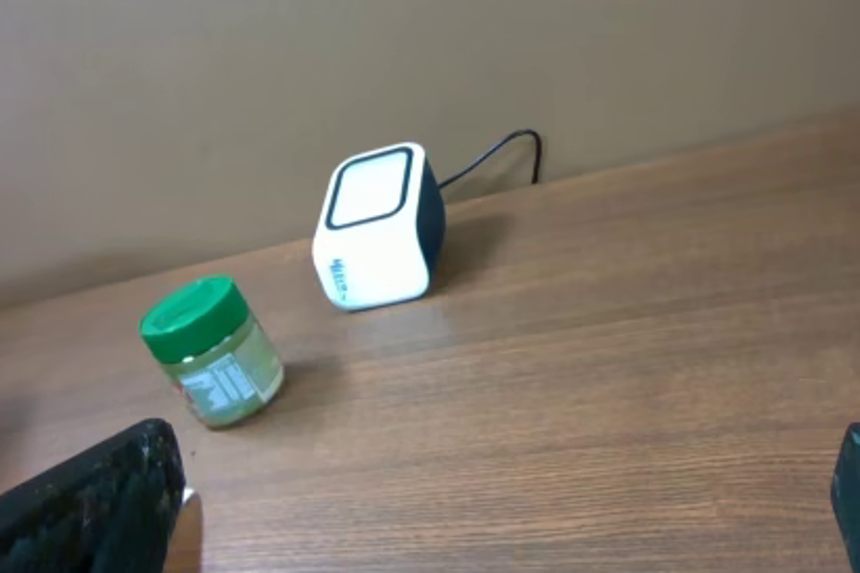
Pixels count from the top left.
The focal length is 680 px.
Prompt: What size is the green-lidded jar along its longest edge, in cm? Just the number.
Response: 9.8

Prompt: gripper aperture needed for the white barcode scanner, in cm? Just the number.
Response: 10.7

